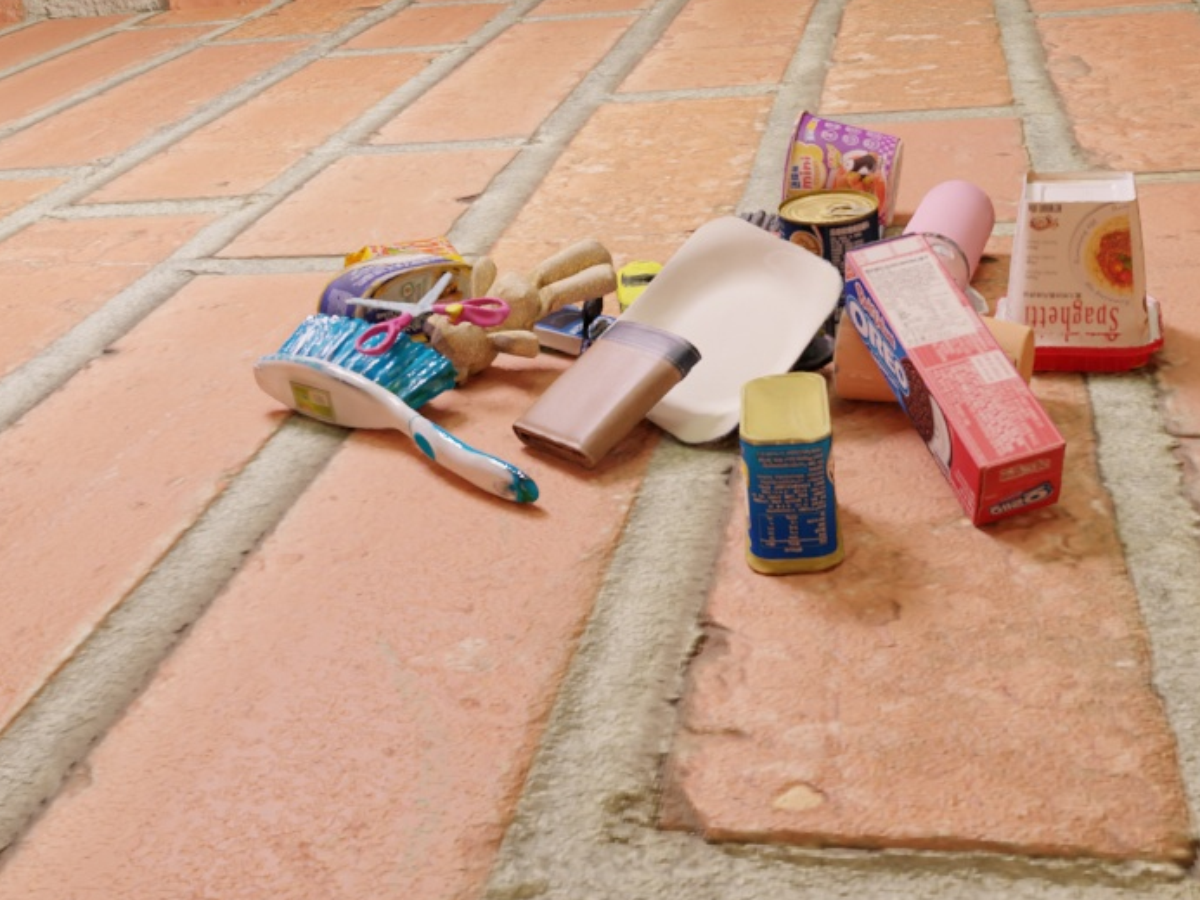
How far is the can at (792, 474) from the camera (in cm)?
92.7
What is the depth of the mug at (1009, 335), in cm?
108.2
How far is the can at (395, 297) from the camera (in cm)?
128.1
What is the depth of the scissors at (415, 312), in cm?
117.7
